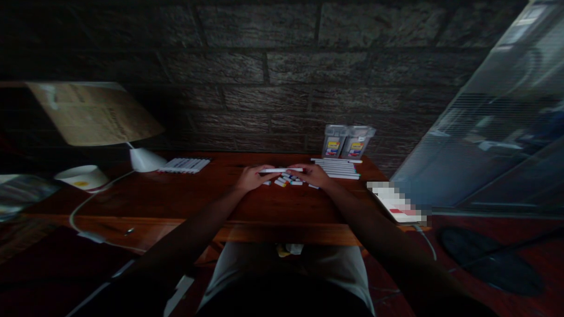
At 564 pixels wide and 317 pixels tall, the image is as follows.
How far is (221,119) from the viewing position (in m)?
0.585

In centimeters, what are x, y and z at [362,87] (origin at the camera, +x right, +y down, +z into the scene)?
(25.6, -29.9, 46.8)

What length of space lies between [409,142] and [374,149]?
0.437 ft

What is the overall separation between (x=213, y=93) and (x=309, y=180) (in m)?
0.496

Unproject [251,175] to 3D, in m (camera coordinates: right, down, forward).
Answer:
(-0.081, 0.061, 0.393)

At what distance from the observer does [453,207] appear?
981mm

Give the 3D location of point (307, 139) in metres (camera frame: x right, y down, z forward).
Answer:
(0.105, -0.106, 0.612)

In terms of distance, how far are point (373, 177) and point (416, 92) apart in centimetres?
38.7

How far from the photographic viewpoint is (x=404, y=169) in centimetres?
121.9

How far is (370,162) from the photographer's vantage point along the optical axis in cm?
56.2

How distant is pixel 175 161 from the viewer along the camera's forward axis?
0.565 m

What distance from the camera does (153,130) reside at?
44.5 cm

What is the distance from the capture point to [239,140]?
646 millimetres

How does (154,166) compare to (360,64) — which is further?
(154,166)

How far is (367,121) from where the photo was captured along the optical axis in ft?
1.775

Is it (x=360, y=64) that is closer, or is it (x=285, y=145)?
(x=360, y=64)

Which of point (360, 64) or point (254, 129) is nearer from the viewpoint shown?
point (360, 64)

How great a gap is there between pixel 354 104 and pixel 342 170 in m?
0.305

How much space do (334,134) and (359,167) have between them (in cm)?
18.2

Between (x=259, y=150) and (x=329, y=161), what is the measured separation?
313 mm

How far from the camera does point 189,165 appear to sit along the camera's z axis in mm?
545
